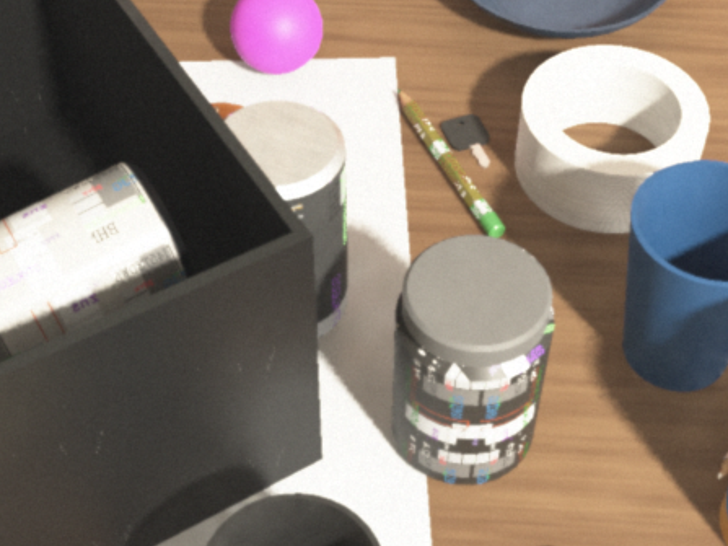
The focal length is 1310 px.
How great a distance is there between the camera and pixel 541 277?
579mm

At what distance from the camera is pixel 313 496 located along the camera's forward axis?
54.6cm

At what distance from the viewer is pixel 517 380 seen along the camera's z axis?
0.575 metres

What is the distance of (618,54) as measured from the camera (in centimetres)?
77.4

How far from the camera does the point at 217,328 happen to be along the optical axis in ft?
1.738

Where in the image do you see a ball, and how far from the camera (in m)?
[276, 28], 0.790 m

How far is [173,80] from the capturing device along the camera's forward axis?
585mm

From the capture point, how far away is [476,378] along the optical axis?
0.568 meters

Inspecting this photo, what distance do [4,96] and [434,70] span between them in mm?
264

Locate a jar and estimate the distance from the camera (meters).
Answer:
(469, 357), 0.560 meters

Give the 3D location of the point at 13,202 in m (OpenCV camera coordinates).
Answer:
(-0.201, -0.040, 0.758)

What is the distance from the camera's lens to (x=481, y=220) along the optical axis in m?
0.745

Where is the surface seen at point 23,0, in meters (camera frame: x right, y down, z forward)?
(-0.189, -0.151, 0.736)
